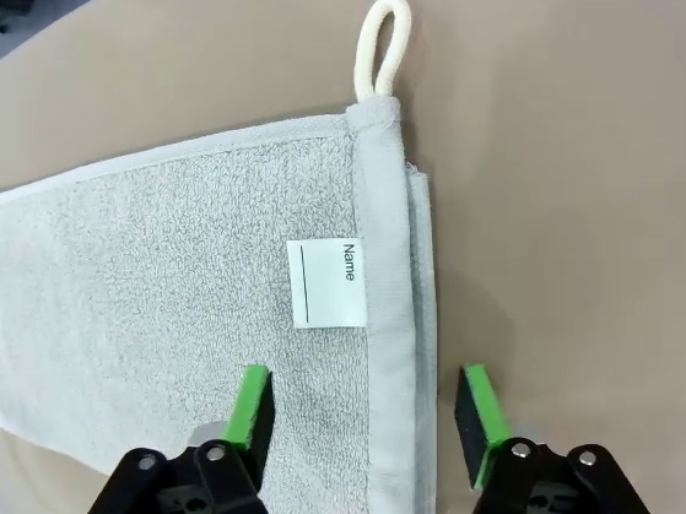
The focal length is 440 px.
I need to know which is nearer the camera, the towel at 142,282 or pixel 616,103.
Pixel 616,103
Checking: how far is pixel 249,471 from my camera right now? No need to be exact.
Approximately 10 centimeters
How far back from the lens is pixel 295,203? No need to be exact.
Approximately 16 centimeters
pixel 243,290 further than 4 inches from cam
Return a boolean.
True
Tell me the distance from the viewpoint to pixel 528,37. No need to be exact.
Approximately 12 centimeters
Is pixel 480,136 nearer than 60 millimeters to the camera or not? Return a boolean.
False
